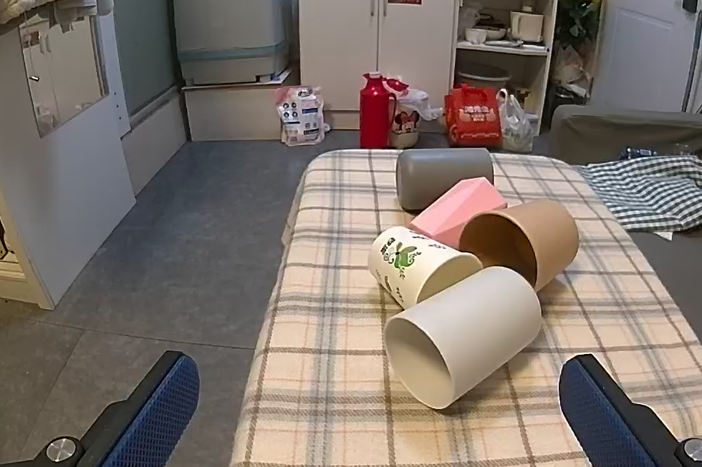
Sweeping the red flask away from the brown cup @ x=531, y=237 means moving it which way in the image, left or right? left
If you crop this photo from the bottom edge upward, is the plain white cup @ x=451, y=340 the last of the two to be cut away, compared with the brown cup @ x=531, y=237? no
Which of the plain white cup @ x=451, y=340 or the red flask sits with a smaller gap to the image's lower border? the plain white cup
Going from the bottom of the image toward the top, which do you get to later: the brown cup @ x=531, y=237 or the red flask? the red flask
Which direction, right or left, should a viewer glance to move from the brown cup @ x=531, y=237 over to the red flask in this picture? left
